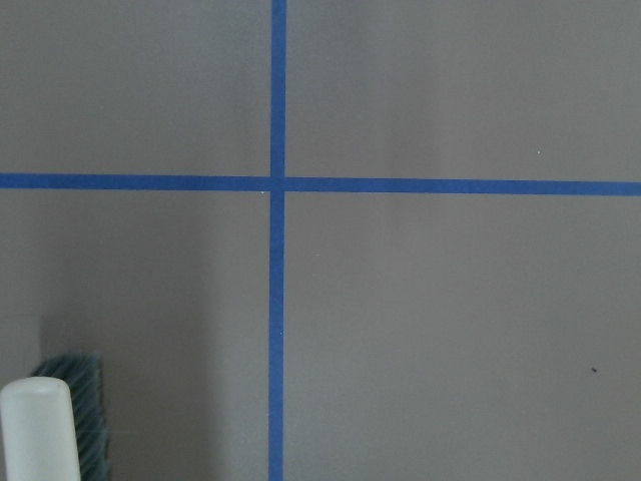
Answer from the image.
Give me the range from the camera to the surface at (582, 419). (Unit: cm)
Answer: 33.6 centimeters
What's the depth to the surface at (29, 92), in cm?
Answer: 30.1 centimeters
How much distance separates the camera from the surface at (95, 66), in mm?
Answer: 303 millimeters
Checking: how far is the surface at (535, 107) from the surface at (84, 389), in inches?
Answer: 14.0 inches
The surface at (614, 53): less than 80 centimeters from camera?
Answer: yes
